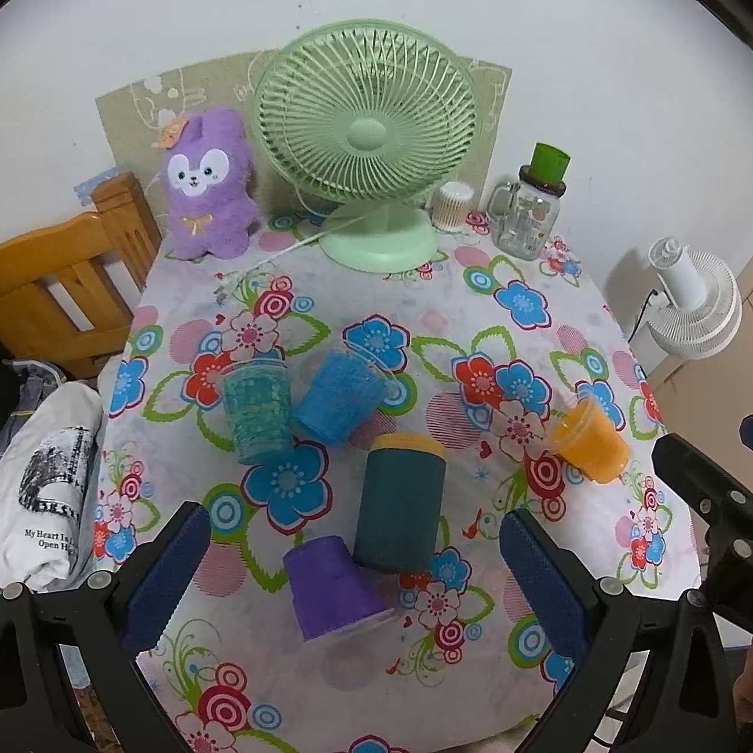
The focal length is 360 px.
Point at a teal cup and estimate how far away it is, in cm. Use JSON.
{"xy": [257, 412], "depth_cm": 29.0}
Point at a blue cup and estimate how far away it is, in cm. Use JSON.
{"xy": [341, 400], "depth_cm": 30.0}
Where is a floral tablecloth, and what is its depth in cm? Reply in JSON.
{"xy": [552, 325], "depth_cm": 41.9}
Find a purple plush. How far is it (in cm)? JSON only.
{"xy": [211, 186], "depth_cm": 37.5}
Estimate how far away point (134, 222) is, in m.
0.42
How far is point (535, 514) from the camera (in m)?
0.31
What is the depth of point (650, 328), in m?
0.61
